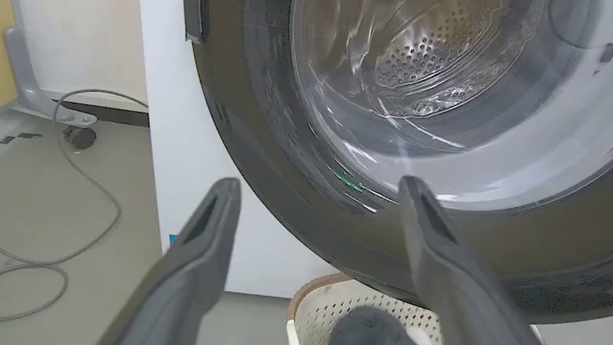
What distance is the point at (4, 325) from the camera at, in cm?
59.3 cm
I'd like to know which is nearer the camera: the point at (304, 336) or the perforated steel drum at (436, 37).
the perforated steel drum at (436, 37)
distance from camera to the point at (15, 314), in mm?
609 mm
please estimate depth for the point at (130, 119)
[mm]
1086 mm
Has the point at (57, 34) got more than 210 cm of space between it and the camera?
no
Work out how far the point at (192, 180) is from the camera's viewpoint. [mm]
521 mm
